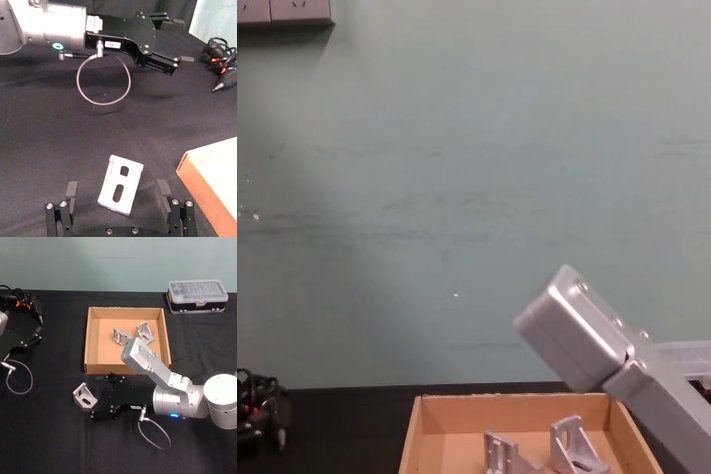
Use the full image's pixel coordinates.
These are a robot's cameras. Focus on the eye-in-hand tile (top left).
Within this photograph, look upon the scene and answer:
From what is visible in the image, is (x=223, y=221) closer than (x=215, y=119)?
Yes

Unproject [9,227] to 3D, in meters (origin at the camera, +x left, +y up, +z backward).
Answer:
(0.105, -0.106, -0.179)

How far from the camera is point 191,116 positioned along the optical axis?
328 millimetres

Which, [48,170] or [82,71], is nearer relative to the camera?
[48,170]

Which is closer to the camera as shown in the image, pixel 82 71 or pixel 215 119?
pixel 215 119

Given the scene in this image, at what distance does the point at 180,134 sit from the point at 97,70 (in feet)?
0.694

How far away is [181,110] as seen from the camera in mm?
337

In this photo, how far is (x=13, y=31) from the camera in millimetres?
238

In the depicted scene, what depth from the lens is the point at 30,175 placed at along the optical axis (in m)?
0.221

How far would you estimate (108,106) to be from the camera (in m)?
0.325

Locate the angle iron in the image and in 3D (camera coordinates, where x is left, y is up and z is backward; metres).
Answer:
(120, 184), at (-0.002, -0.075, -0.223)

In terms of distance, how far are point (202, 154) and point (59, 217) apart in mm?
168

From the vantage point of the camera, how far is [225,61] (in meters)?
0.410

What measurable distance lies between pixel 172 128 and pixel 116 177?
130 mm

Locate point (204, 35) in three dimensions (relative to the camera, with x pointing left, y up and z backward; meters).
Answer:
(-0.394, 0.384, -0.926)

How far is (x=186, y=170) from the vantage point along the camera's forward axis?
8.87 inches

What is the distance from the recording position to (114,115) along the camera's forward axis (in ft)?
1.022

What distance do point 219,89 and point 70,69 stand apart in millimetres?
300
